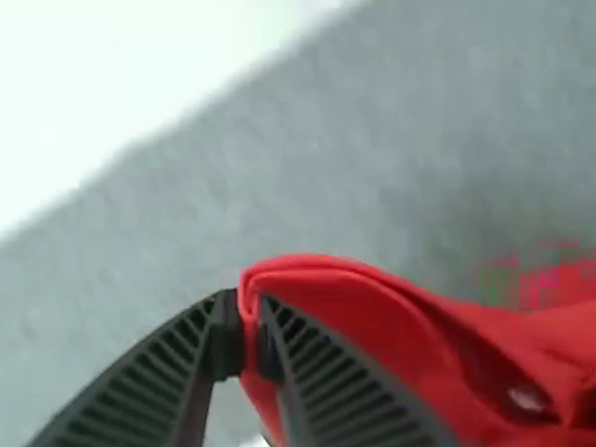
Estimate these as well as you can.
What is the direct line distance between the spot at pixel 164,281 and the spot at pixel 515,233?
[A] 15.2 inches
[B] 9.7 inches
[B] 9.7 inches
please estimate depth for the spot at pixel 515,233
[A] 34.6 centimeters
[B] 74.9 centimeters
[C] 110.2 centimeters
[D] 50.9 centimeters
[A] 34.6 centimeters
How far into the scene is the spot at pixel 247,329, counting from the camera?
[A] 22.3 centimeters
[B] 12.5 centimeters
[B] 12.5 centimeters
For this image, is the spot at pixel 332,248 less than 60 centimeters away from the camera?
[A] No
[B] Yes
[B] Yes
